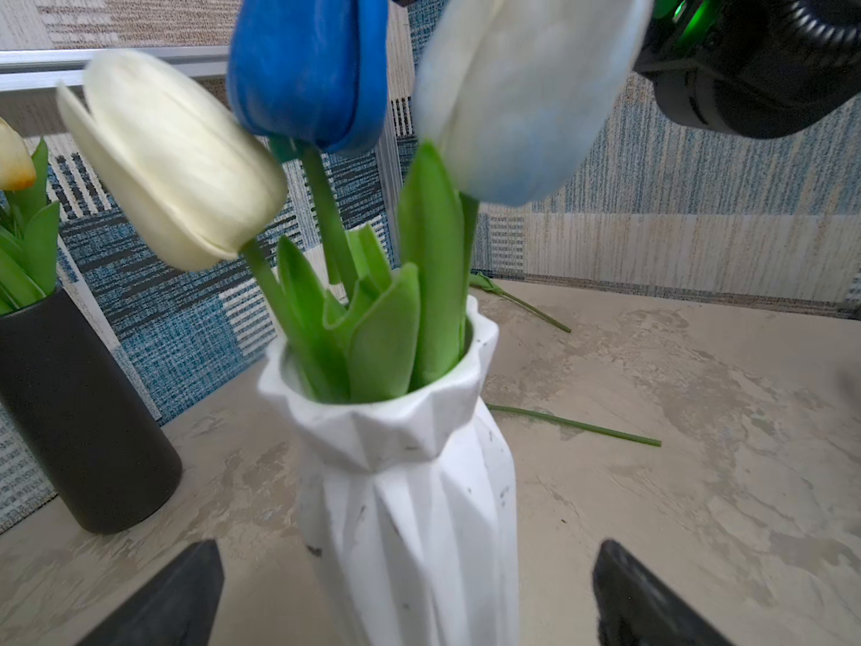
<question>If the picture were rotated 90 degrees to the left, would the black vase @ [107, 458] sit below or above the white vase @ [407, 519]?</question>
<answer>Below.</answer>
<question>If the white vase @ [407, 519] gets picked up only if it is not closer to the camera than the black vase @ [107, 458], does the white vase @ [407, 519] get picked up?</question>
<answer>No.</answer>
<question>In the camera image, the black vase @ [107, 458] is present on which side of the white vase @ [407, 519]: left or right?</question>
<answer>Left.</answer>
